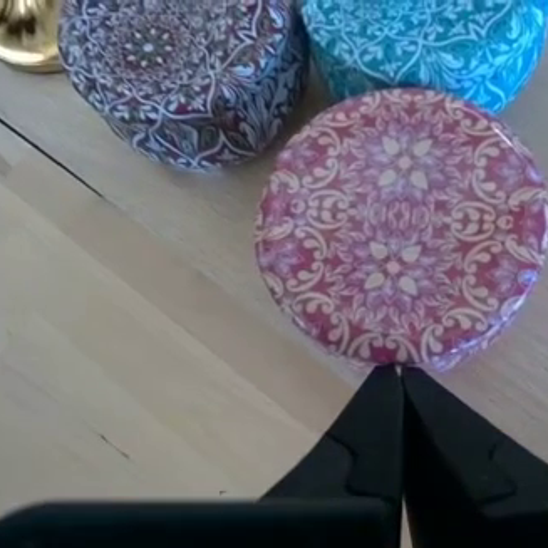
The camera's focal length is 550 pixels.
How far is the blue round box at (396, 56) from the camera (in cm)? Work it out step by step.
Physical span ≈ 5.3 cm
Edge pixels: (314, 56), (538, 56)
Apparent span = 538 − 314 = 224 px
Distance = focal length × physical span ÷ apparent span = 550 × 5.3 ÷ 224 = 13.0 cm
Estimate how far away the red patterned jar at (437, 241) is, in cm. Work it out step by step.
Physical span ≈ 6.1 cm
Edge pixels: (270, 178), (535, 278)
Apparent span = √((535 − 270)² + (278 − 178)²) = 283 px
Distance = focal length × physical span ÷ apparent span = 550 × 6.1 ÷ 283 = 11.9 cm
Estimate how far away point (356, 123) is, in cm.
12.1
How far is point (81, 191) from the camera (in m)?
0.343
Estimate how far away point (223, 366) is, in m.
0.303
